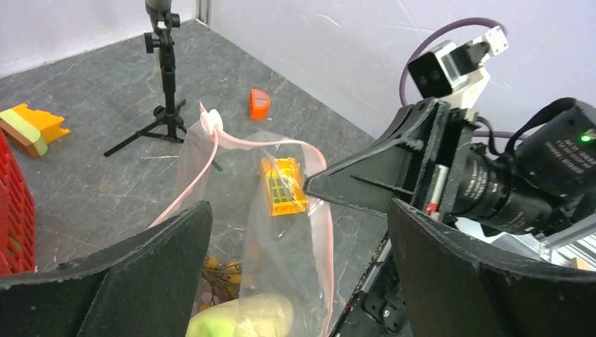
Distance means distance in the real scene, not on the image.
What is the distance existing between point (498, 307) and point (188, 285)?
0.102 metres

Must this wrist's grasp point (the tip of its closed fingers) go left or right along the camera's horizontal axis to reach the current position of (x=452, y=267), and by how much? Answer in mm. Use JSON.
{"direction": "right", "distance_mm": 44}

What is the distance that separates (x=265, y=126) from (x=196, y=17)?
1.402 feet

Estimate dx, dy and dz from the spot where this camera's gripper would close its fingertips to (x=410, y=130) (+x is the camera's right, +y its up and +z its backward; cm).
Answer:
(8.2, 4.8, -7.9)

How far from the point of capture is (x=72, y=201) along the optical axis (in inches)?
17.22

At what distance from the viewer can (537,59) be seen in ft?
1.621

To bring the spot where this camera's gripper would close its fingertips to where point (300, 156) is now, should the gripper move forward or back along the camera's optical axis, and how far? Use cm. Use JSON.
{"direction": "forward", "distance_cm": 8.8}

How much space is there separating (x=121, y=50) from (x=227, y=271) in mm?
545

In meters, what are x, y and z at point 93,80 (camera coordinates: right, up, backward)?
(-0.406, 0.173, -0.584)

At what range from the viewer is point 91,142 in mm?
502

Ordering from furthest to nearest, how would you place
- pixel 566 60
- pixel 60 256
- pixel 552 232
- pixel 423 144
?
pixel 566 60 → pixel 60 256 → pixel 552 232 → pixel 423 144

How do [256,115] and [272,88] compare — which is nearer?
[256,115]

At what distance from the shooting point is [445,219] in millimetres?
219

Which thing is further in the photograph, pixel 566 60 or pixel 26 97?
pixel 26 97

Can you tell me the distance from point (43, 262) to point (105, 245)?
6.8 centimetres

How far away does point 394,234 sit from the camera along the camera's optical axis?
13.8cm

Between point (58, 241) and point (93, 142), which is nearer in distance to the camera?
point (58, 241)

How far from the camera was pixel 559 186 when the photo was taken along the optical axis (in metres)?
0.225

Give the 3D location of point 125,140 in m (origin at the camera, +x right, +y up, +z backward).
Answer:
(-0.289, 0.047, -0.492)

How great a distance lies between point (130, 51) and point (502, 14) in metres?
0.724

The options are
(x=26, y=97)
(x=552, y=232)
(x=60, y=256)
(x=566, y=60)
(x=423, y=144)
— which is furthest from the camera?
(x=26, y=97)

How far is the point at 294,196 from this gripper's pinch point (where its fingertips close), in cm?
8.2

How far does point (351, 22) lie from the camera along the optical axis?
63.3cm

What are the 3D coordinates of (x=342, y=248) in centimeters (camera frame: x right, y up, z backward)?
(6.8, -13.5, -51.7)

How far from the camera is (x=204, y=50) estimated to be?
29.00 inches

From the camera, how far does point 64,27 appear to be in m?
0.585

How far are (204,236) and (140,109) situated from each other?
53.0 cm
